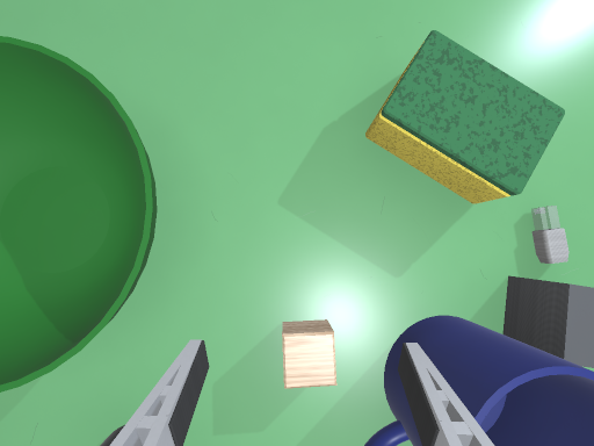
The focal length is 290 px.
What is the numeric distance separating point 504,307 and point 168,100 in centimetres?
26.0

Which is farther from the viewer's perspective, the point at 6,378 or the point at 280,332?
the point at 280,332

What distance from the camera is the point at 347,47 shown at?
20.3 cm

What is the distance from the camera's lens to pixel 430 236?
195mm

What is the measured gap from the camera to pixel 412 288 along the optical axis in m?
0.192

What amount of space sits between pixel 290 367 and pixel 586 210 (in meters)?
0.223

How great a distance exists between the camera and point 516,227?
198 mm

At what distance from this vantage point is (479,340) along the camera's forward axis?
143 mm

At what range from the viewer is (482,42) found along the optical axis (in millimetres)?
207

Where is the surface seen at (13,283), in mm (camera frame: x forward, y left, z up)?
(177, 171, -37)

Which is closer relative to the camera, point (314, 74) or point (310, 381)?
point (310, 381)

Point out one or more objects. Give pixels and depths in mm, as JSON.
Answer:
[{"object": "plug", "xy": [549, 236], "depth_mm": 186}, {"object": "mug", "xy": [487, 379], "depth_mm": 116}, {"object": "block", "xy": [551, 317], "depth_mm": 160}, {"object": "sponge", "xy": [465, 122], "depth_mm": 160}, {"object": "cube", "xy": [309, 354], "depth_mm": 158}, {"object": "bowl", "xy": [65, 209], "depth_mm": 183}]

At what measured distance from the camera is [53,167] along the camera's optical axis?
7.28 inches

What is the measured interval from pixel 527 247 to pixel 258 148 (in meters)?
0.192

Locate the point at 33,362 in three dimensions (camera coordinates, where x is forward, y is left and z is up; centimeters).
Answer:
(13.9, 12.5, -6.6)

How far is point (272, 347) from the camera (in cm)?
18.5

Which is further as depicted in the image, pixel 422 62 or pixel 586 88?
pixel 586 88

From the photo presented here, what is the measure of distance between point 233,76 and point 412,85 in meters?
0.115
